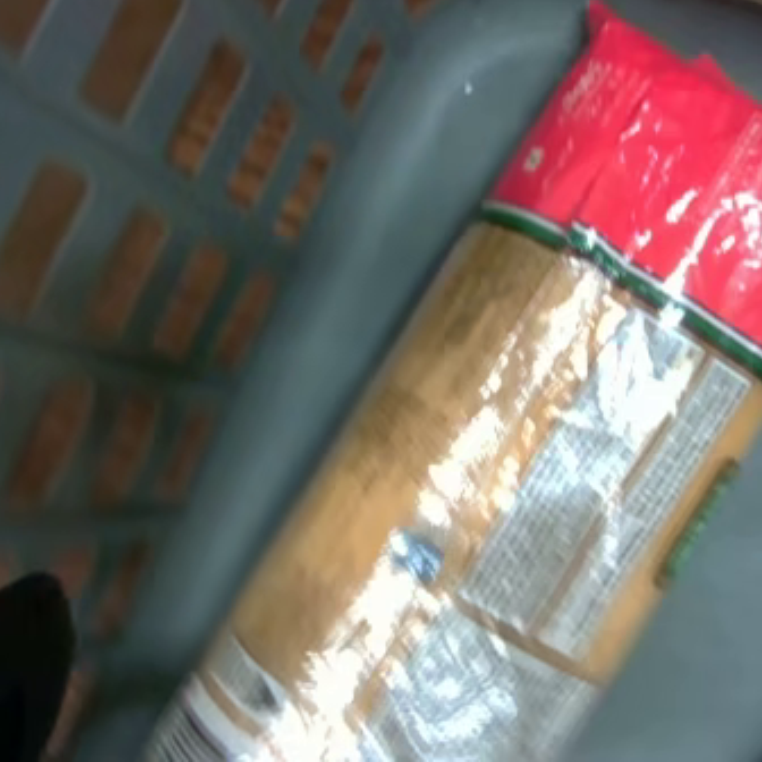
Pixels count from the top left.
How deep is the long packet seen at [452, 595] relative to the fingertips, in the gripper's pointing direction?
A: 5.4 centimetres
B: 11.6 centimetres
A
